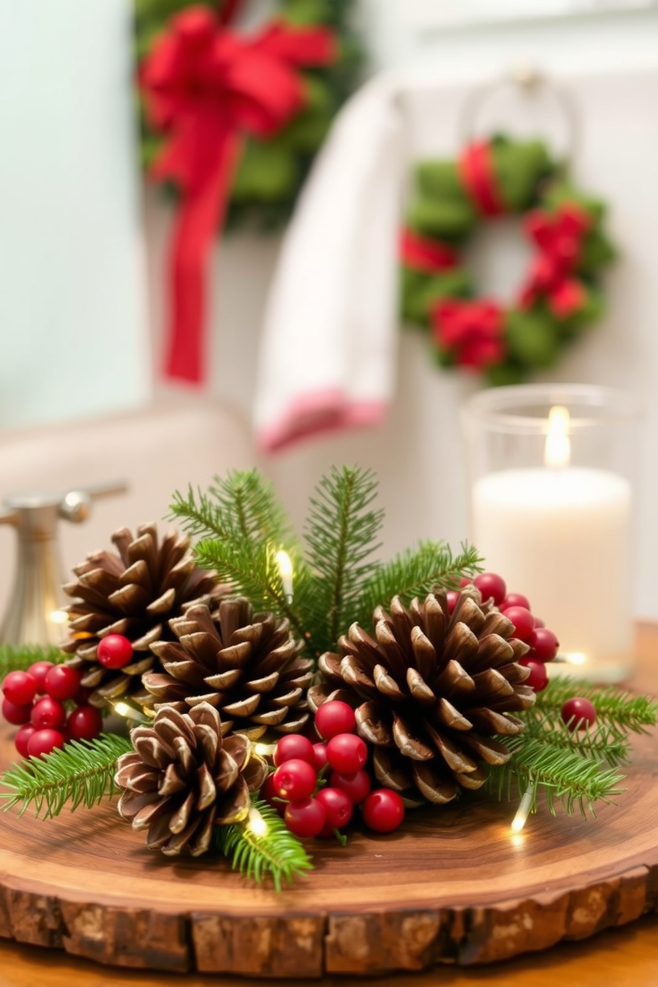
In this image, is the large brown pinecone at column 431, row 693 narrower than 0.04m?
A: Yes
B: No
B
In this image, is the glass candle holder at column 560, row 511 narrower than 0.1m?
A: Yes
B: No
A
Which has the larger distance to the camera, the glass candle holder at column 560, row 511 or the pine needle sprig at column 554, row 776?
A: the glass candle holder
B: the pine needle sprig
A
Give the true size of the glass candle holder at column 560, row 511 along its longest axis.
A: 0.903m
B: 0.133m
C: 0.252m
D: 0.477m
B
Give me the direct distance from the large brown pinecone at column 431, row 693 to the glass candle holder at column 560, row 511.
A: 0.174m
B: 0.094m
A
